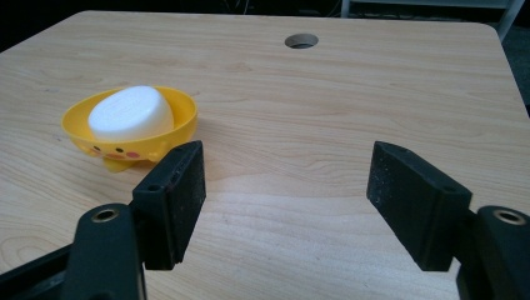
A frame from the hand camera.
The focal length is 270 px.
Quick check: width of the block at <130, 113>? Report lengths in centimetres.
Just about 6.7 centimetres.

So how far away from us is the block at <130, 113> in this picture? Report lengths in centimetres.
Estimated at 22.0 centimetres.

